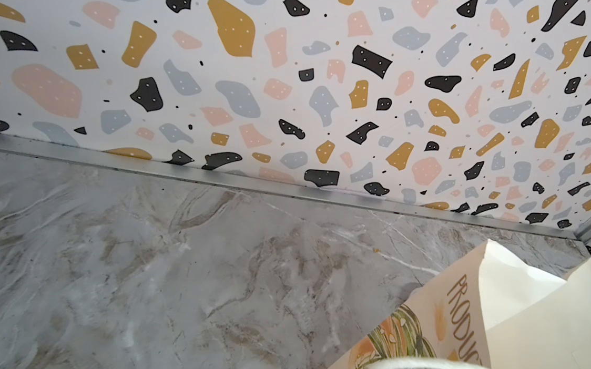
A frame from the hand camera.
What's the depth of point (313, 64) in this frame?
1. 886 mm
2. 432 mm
2
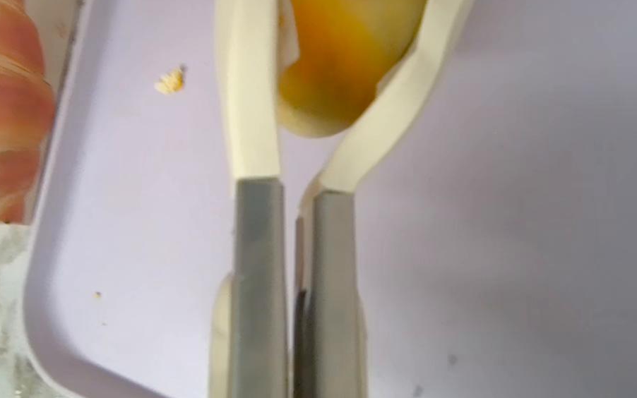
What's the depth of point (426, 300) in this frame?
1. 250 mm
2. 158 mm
2
